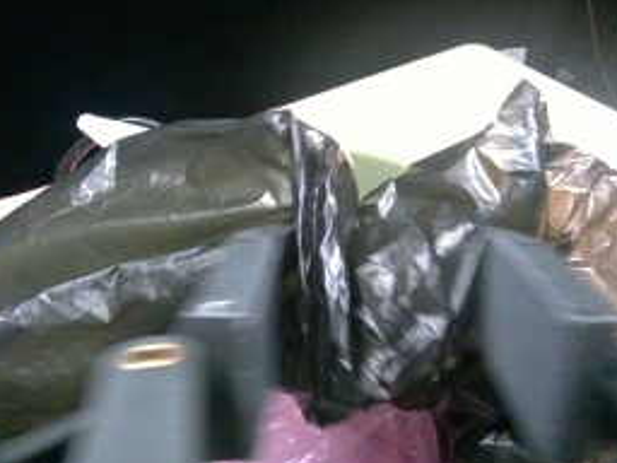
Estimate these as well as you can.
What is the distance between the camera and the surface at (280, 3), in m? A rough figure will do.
1.08 meters.
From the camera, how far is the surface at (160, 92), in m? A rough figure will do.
1.05 meters.
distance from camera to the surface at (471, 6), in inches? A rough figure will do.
53 inches.
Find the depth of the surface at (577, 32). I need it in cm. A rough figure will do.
156 centimeters.
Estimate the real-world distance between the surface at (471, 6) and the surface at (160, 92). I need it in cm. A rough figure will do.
85 centimeters.
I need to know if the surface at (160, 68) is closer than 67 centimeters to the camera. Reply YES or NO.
NO.
